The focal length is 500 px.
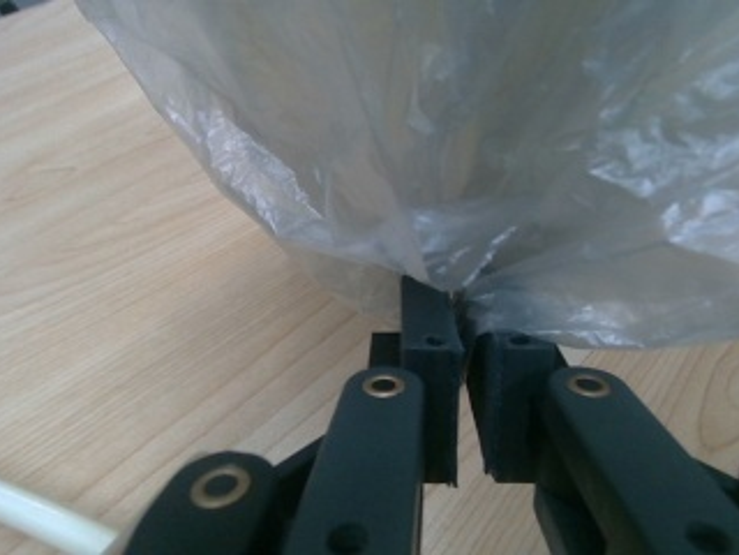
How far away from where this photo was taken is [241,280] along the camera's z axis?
0.678ft

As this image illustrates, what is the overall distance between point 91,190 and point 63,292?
5.9 centimetres

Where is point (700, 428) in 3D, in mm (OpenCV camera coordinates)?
(108, 49, 155)

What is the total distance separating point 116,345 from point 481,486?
0.14 m

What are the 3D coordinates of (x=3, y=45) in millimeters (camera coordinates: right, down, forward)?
(-232, -148, 334)

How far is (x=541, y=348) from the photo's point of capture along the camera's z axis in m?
0.08

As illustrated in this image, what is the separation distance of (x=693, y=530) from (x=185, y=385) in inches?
6.54

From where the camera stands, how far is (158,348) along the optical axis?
191 millimetres

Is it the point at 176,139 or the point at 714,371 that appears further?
the point at 176,139

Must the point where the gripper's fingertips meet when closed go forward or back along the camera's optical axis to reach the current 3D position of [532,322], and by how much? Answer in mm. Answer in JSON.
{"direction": "back", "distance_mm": 21}

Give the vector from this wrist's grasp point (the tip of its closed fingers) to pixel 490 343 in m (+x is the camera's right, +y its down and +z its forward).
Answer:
(0.003, 0.004, -0.028)

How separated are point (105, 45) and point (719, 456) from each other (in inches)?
15.18

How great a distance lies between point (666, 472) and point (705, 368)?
0.14 m

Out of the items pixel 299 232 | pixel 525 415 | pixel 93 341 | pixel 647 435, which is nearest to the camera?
pixel 647 435

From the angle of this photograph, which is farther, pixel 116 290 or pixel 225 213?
pixel 225 213

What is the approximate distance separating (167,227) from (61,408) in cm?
8.4

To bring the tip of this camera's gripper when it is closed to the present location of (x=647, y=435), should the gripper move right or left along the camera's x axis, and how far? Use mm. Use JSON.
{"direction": "right", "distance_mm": 17}

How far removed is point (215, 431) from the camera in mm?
170

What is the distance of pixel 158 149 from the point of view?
260 mm

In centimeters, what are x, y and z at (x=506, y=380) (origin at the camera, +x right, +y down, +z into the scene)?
(2.2, 1.7, 8.0)

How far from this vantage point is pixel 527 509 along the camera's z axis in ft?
0.48

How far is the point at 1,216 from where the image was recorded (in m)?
0.24

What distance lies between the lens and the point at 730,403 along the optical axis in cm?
15.8

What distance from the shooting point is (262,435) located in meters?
0.17

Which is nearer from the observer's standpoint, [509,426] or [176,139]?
[509,426]

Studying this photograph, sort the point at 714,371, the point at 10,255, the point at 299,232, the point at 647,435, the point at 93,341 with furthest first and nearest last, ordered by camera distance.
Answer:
the point at 10,255 → the point at 93,341 → the point at 714,371 → the point at 299,232 → the point at 647,435

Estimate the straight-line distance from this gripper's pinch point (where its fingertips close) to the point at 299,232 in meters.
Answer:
0.04
